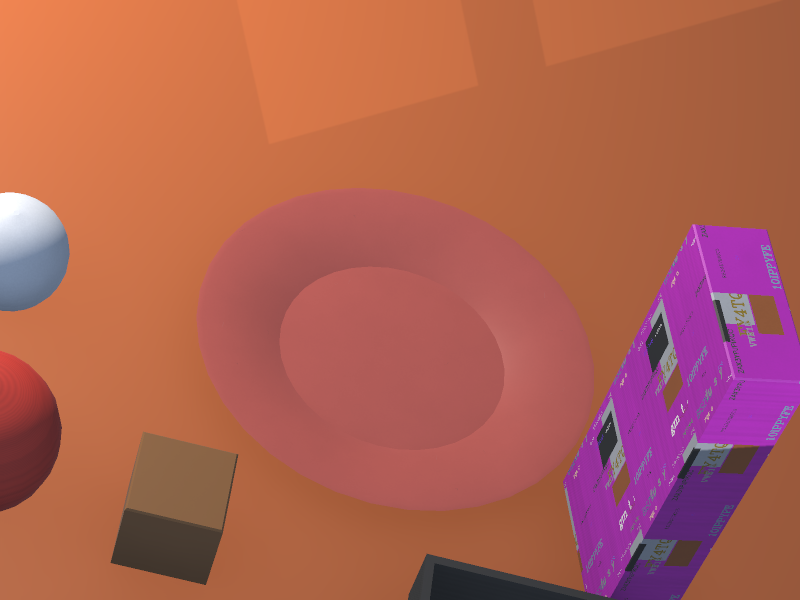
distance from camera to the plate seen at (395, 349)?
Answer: roughly 1175 millimetres
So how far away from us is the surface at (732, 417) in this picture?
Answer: roughly 978 millimetres
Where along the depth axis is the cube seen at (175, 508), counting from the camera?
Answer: roughly 1034 millimetres
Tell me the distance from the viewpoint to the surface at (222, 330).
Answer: roughly 1144 millimetres
